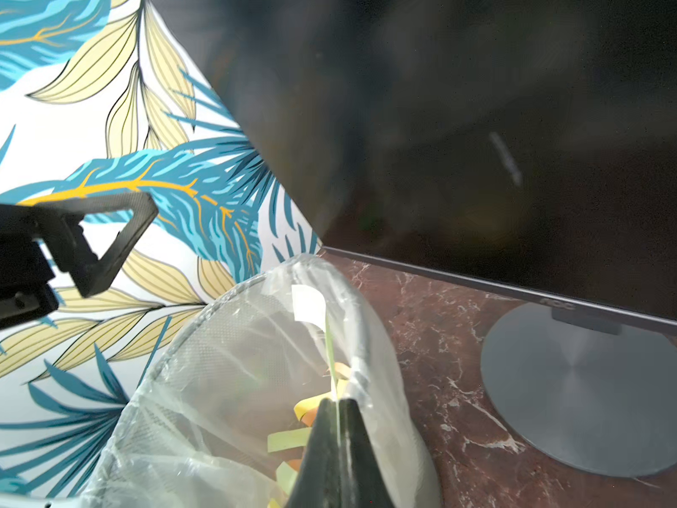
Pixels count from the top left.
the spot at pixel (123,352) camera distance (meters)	0.61
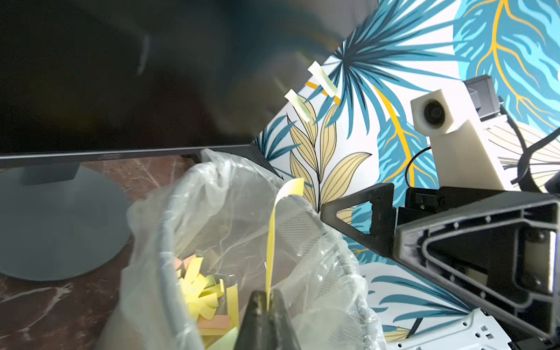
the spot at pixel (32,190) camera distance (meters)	0.33
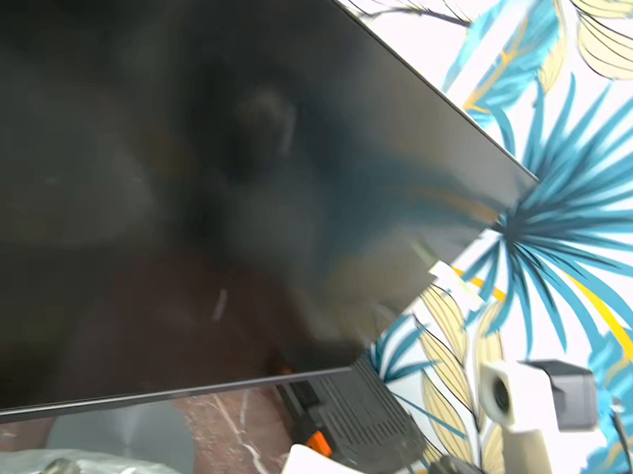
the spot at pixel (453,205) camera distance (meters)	0.41
